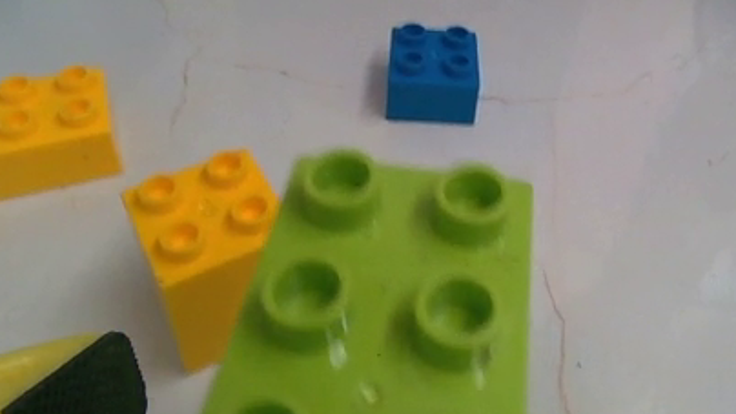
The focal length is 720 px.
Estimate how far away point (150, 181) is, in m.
0.17
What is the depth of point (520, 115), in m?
0.27
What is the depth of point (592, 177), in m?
0.25
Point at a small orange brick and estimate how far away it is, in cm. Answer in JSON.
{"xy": [203, 248], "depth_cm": 15.9}
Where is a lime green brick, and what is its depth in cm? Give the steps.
Pixel: (370, 380)
Endpoints: (228, 345), (527, 354)
Apparent span = sqrt((527 - 228)^2 + (354 - 345)^2) = 299 px
Actual span: about 3.0 cm
Depth = focal length * actual span / apparent span = 720 * 3.0 / 299 = 7.2 cm
